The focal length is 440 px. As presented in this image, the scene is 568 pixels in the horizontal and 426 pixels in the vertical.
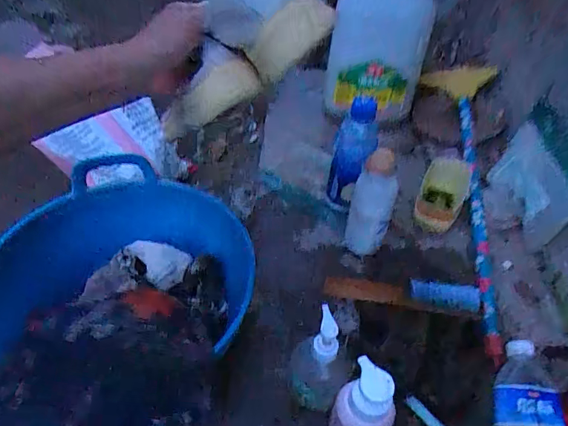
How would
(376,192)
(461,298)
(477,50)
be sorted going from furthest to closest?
(477,50) → (376,192) → (461,298)

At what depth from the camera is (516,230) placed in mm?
819

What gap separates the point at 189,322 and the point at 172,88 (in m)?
0.41

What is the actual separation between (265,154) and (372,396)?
29.97 inches

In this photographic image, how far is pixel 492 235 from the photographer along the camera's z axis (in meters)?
0.82

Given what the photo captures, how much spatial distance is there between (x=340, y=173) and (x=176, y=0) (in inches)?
18.46

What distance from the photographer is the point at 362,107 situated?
30.34 inches

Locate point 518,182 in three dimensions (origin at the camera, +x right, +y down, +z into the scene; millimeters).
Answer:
(418, -51, 844)

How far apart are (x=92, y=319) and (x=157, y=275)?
0.476 ft

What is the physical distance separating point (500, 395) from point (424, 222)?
1.122 ft

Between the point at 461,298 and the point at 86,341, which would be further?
the point at 86,341

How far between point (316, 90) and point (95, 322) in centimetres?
71.7

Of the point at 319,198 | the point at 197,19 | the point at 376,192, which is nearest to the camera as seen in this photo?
the point at 197,19

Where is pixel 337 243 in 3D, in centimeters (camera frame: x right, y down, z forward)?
(9.1, 5.6, 78.1)

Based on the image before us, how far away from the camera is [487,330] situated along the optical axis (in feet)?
2.23

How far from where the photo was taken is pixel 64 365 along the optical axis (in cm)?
72.7

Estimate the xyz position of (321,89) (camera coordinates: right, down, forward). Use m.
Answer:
(0.085, -0.290, 1.107)

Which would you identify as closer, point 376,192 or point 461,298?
point 461,298

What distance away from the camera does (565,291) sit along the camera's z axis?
0.72m

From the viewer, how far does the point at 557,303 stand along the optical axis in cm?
71.7

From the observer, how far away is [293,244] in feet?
2.68

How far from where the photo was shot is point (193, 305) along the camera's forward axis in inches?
28.34

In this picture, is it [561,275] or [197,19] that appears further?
[561,275]
